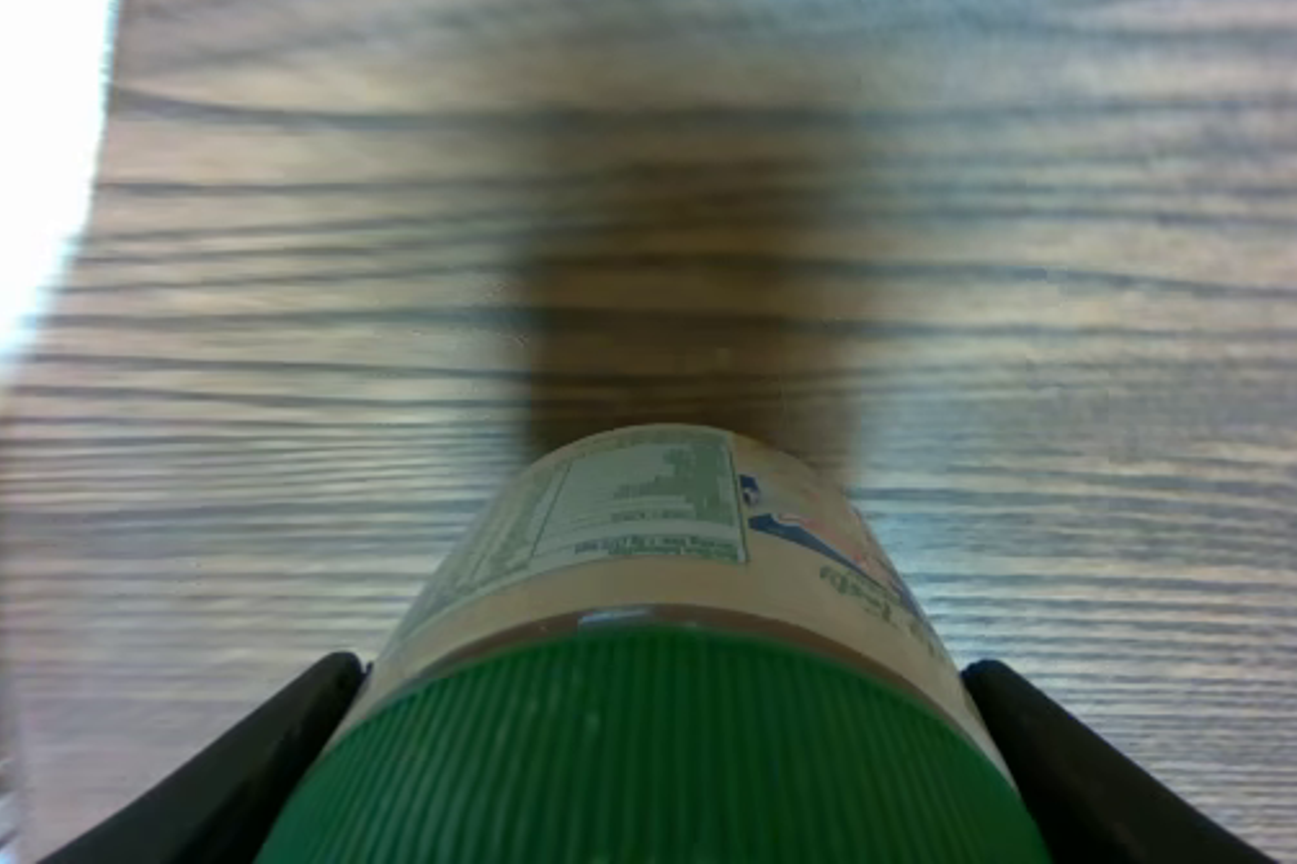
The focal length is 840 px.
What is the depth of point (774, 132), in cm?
12.4
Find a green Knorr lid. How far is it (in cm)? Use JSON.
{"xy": [630, 744], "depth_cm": 5.8}
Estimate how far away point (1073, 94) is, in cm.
12.0
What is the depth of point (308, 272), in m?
0.136
